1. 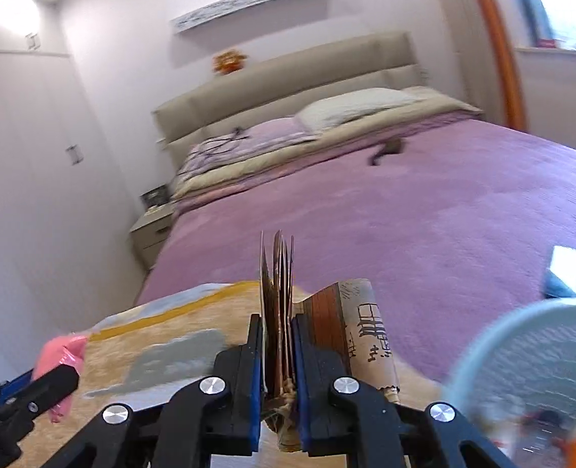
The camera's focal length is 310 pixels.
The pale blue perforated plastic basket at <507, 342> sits 0.7 feet from the camera.
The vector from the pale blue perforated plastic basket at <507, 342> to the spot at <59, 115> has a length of 7.6 feet.
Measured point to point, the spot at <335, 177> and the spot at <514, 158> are 2.4 feet apart.
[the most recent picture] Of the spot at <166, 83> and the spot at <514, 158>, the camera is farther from the spot at <166, 83>.
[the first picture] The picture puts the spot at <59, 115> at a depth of 5.0 feet.
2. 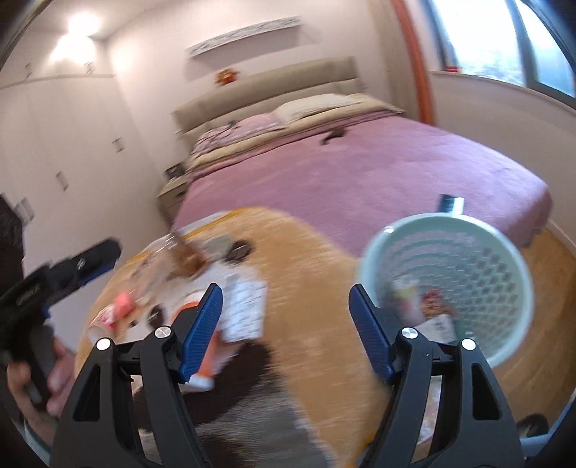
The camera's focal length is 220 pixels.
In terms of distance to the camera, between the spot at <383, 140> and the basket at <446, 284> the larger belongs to the spot at <383, 140>.
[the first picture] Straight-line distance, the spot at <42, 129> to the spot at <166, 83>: 3.2 feet.
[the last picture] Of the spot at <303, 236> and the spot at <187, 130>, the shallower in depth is the spot at <303, 236>.
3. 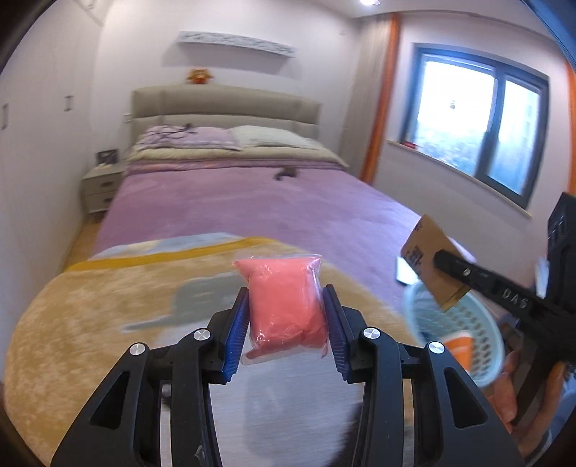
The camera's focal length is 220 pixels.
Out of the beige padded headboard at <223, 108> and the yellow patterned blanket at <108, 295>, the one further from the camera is the beige padded headboard.
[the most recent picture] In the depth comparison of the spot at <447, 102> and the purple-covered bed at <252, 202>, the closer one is the purple-covered bed at <252, 202>.
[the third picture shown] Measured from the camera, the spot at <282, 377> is 0.6 feet away.
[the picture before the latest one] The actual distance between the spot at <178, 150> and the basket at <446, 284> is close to 8.2 feet.
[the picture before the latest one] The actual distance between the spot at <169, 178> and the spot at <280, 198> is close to 6.2 feet.
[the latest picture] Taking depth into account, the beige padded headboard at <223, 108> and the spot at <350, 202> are 4.6 feet apart.
